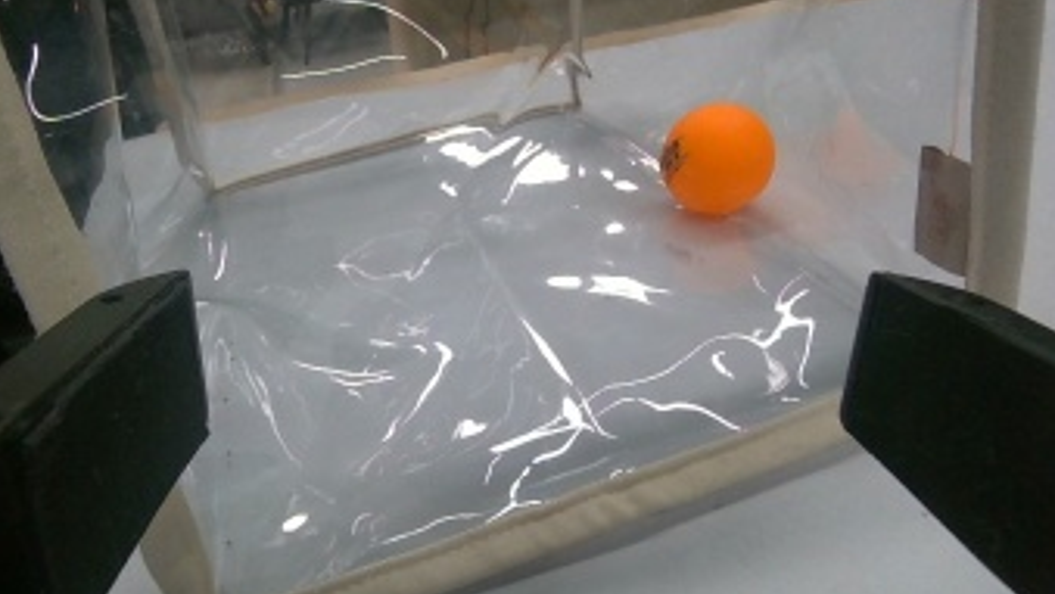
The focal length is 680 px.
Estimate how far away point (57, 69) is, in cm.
11.7
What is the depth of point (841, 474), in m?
0.161
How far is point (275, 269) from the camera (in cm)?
26.8
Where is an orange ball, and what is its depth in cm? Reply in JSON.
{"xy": [720, 153], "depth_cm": 24.9}
